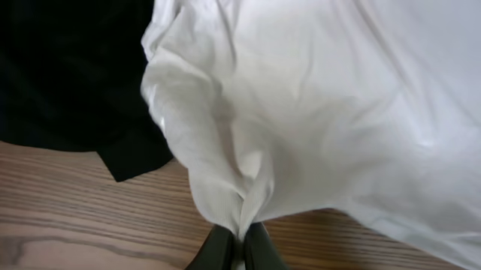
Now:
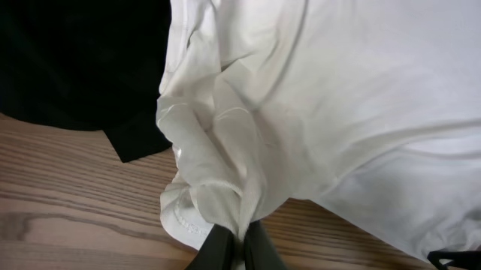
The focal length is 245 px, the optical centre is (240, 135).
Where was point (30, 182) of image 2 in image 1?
[23, 205]
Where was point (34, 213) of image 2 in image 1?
[28, 236]
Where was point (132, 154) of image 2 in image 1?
[126, 173]
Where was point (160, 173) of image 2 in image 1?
[155, 191]
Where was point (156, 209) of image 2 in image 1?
[153, 228]
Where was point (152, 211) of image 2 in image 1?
[149, 229]
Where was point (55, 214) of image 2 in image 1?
[50, 236]
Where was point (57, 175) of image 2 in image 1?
[50, 197]
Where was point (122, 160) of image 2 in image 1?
[116, 179]
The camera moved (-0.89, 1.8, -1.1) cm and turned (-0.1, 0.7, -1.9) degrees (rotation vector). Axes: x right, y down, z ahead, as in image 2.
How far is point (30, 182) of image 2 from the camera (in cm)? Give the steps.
In image 1: (23, 205)
Lens distortion: small
With the camera's turn undone = (23, 205) rotated by (0.1, -0.7, 1.9) degrees = (15, 198)
Shift in y = 198 - 182 = 16 px
Pixels from centre = 198 - 135 = 63 px
Depth = (focal length * move down - pixels from centre * move ahead) / shift = (245 * 1.8 - 63 * (-1.1)) / 16 = (441 - (-69.3)) / 16 = 510.3 / 16 = 31.9 cm
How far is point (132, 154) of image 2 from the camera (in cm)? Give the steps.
In image 1: (126, 173)
Lens distortion: small
With the camera's turn undone = (126, 173) rotated by (0.1, -0.7, 1.9) degrees = (121, 169)
Shift in y = 169 - 154 = 15 px
Pixels from centre = 169 - 135 = 34 px
Depth = (focal length * move down - pixels from centre * move ahead) / shift = (245 * 1.8 - 34 * (-1.1)) / 15 = (441 - (-37.4)) / 15 = 478.4 / 15 = 31.9 cm
